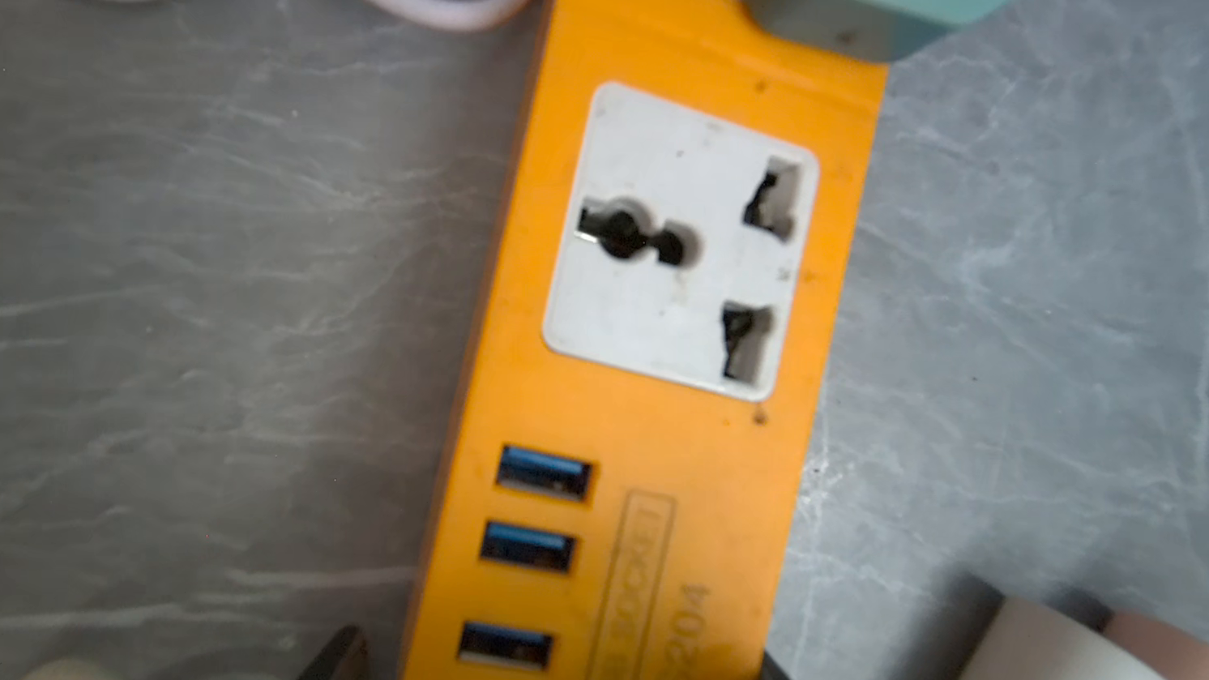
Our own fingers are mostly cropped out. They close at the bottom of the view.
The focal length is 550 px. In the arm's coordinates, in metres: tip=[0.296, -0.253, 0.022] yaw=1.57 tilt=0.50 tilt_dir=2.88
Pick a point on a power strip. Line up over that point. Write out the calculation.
Power strip: at (612, 511)
Spot straight below the gripper: (544, 653)
Gap right in the image ≈ 0.006 m
Gap up in the image ≈ 0.029 m
Image right, in the arm's axes = (cos(yaw), sin(yaw)) = (cos(1.57), sin(1.57)) = (0.001, 1.000)
Image up, in the arm's axes = (-sin(yaw), cos(yaw)) = (-1.000, 0.001)
Move = gap right × image right + gap up × image up = 0.006 × (0.001, 1.000) + 0.029 × (-1.000, 0.001) = (-0.029, 0.006) m
New position = tip + move = (0.296, -0.253) + (-0.029, 0.006) = (0.267, -0.247) m
Length of the move = √((-0.029)² + 0.006²) = 0.030 m
Lined up before the move (within 0.02 m)? 0.030 ≥ 0.02, so no
